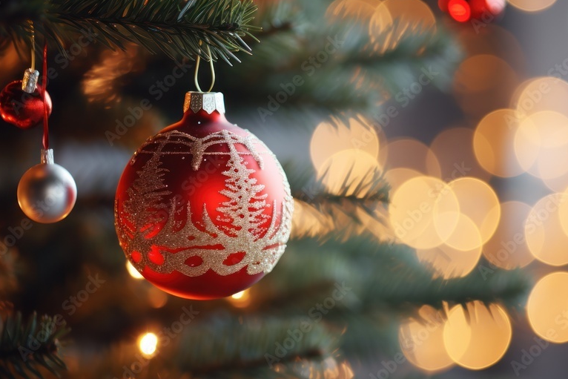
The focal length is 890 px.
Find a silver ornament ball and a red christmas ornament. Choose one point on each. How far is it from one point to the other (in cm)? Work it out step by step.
Silver ornament ball: at (47, 190), depth ~ 40.3 cm
Red christmas ornament: at (203, 205), depth ~ 40.3 cm
Offset across the image ~ 7.1 cm
Depth offset = 40.3 - 40.3 = 0.0 cm
Straight-line distance = sqrt(offset across the image**2 + depth offset**2) = sqrt(7.1**2 + 0.0**2) = 7.1 cm
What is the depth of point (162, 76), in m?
0.525
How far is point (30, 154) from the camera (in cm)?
52.3
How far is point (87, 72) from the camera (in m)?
0.508
